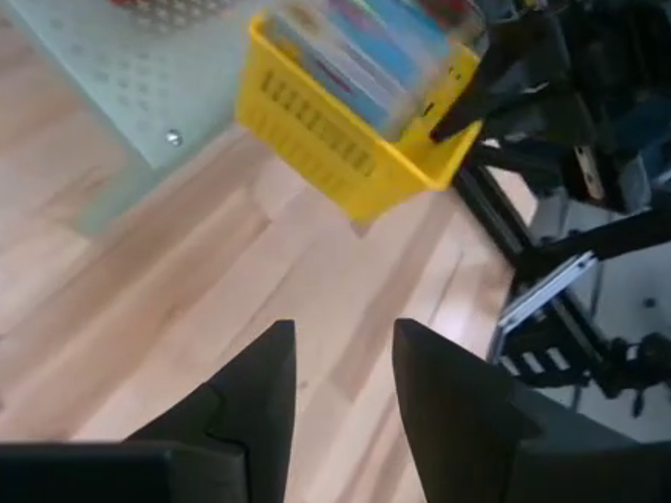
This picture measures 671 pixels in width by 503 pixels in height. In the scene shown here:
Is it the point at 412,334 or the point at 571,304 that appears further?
the point at 571,304

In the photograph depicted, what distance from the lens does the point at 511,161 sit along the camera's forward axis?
2.195 feet

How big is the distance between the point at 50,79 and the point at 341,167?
27.9 cm

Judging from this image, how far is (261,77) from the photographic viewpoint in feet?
0.733

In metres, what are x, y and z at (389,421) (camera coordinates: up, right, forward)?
(-0.170, 0.053, 0.501)

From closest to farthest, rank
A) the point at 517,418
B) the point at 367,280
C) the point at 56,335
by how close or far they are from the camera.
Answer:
1. the point at 517,418
2. the point at 56,335
3. the point at 367,280

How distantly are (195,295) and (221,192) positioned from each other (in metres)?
0.103

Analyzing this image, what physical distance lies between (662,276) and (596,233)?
12.404 feet

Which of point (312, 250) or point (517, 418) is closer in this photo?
point (517, 418)

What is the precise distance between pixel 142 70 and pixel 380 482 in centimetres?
40.3

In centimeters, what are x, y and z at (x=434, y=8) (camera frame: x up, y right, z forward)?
(9.6, 3.8, 19.8)

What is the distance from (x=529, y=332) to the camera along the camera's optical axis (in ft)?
2.659

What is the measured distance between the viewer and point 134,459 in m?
0.034

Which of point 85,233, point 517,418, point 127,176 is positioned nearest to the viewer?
point 517,418

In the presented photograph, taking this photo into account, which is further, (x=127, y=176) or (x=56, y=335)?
(x=56, y=335)

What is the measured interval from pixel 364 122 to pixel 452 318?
45.6cm

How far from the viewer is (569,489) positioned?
0.050 meters

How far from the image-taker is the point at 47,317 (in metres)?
0.322

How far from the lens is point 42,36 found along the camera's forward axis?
0.776ft

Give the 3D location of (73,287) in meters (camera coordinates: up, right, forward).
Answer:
(-0.025, -0.185, 0.339)

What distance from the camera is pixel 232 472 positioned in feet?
0.158

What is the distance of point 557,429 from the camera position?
6.2 cm

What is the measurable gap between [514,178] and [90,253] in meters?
0.694
